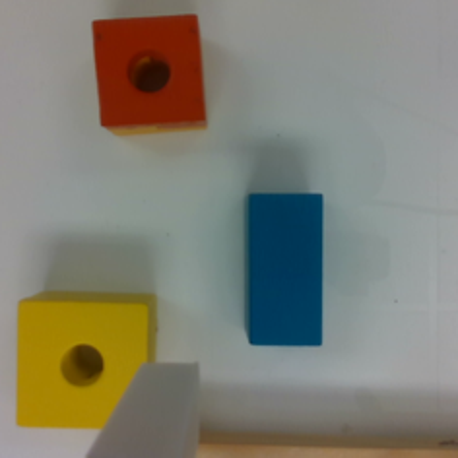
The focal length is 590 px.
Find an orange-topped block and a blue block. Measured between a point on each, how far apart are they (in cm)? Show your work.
Orange-topped block: pixel (148, 57), depth ≈ 23.5 cm
Blue block: pixel (284, 270), depth ≈ 23.0 cm
Gap in the image plane ≈ 9.9 cm
Depth gap = 23.5 - 23.0 = 0.5 cm
Straight-line distance = sqrt(gap in the image plane^2 + depth gap^2) = sqrt(9.9^2 + 0.5^2) = 9.9 cm
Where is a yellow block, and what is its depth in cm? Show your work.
Location: (84, 342)
Edge pixels: (18, 359), (152, 359)
Size in pixels = 152 - 18 = 134 px
Physical size ≈ 5.1 cm
Depth = focal length * physical size / size in pixels = 590 * 5.1 / 134 = 22.5 cm
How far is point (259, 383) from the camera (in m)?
0.261
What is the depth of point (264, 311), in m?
0.231
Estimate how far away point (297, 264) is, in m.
0.230
